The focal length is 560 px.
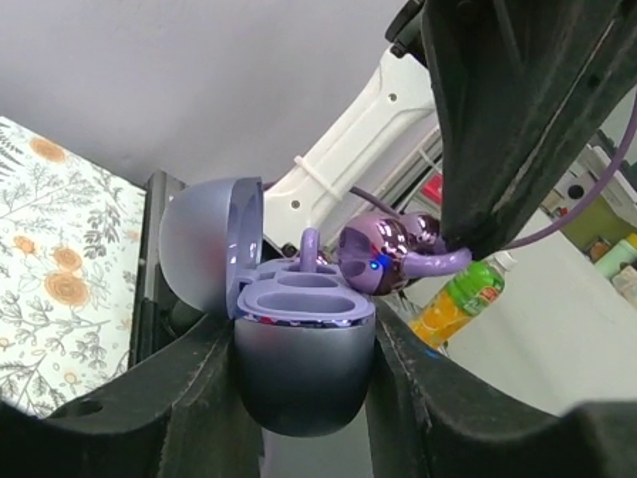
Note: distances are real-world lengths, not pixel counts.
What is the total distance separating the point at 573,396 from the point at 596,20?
2362mm

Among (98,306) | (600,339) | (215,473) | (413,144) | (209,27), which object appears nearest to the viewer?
(215,473)

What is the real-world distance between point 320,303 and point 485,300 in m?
0.73

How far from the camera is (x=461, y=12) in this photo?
15.6 centimetres

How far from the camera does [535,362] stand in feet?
7.66

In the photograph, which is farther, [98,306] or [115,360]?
[98,306]

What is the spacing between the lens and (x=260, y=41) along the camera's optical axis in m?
0.68

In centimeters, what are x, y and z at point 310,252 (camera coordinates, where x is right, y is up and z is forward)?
(-0.2, -0.3, 12.6)

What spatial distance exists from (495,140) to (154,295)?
486mm

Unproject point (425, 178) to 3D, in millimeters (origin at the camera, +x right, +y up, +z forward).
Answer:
(152, 86, 796)

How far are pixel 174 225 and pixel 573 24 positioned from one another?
8.6cm

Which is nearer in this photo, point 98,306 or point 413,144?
point 98,306

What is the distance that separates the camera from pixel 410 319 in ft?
3.08

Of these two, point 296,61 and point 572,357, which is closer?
point 296,61

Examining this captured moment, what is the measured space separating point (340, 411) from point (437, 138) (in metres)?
0.72

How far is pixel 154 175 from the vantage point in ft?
2.44

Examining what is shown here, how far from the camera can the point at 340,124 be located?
467mm

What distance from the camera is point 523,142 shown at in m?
0.11

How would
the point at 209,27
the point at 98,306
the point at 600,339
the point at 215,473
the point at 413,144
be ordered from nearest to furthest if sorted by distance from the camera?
the point at 215,473
the point at 98,306
the point at 209,27
the point at 413,144
the point at 600,339

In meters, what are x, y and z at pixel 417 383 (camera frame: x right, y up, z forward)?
(0.015, -0.022, 0.086)

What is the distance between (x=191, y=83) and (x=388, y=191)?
319 millimetres

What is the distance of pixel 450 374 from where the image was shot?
9.0cm

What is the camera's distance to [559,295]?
240.9 cm
